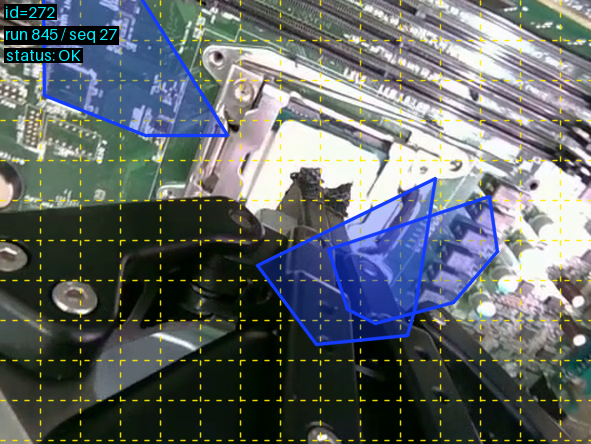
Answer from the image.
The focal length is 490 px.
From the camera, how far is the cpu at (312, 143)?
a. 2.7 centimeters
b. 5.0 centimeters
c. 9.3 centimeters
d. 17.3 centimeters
d
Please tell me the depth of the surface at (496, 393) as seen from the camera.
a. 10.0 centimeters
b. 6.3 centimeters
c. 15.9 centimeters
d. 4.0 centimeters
a
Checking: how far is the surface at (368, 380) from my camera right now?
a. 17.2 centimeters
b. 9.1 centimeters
b
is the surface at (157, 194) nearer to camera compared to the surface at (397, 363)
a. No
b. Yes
a
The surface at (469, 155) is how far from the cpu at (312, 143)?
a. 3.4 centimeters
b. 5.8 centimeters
b
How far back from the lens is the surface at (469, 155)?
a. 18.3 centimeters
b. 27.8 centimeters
a
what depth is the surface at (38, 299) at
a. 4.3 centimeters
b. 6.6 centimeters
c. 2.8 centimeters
b
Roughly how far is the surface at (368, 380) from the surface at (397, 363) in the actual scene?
0.7 centimeters
